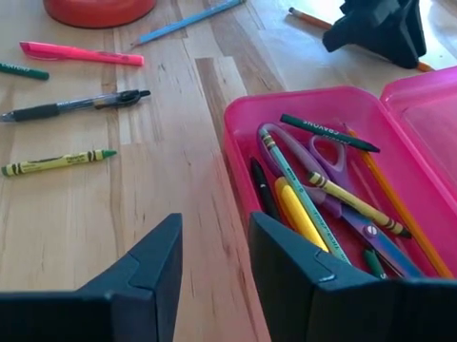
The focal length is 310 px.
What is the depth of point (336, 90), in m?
0.269
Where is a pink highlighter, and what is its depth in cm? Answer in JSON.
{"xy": [38, 50], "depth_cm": 33.0}
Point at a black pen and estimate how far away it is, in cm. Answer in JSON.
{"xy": [123, 99], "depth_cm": 29.7}
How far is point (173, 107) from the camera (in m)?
0.301
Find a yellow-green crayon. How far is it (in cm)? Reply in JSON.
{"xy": [14, 169], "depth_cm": 24.9}
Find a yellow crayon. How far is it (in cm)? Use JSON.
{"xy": [317, 180], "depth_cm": 23.3}
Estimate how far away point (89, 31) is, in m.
0.365
